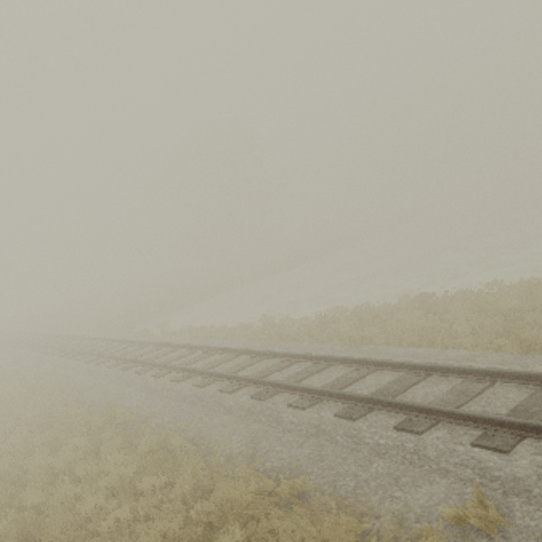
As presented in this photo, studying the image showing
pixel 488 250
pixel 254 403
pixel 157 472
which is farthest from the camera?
pixel 488 250

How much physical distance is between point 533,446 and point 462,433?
92 centimetres

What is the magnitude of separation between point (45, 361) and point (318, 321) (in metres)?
13.1

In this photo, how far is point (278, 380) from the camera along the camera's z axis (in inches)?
408

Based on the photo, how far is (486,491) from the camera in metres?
5.75

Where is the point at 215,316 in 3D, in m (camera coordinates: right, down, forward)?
(-3.13, 2.68, 28.18)

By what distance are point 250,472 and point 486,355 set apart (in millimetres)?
5595

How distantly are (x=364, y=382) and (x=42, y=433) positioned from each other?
28.3 feet

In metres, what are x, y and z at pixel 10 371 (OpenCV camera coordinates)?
(-11.87, 4.62, 22.22)

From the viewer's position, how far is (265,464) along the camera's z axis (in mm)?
7813

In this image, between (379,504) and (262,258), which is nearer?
(379,504)

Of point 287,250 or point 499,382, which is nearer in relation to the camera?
point 499,382

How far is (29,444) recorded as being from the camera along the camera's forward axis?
39.6 ft

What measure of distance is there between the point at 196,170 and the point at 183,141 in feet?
13.8

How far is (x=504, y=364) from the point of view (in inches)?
372

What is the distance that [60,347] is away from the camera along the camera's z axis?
23.1 metres

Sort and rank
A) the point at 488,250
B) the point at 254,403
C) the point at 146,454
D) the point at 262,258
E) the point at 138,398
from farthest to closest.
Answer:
the point at 262,258 → the point at 488,250 → the point at 138,398 → the point at 254,403 → the point at 146,454

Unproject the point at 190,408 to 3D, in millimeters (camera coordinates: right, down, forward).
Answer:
(-1836, 3123, 11143)

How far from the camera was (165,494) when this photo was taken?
25.5 feet
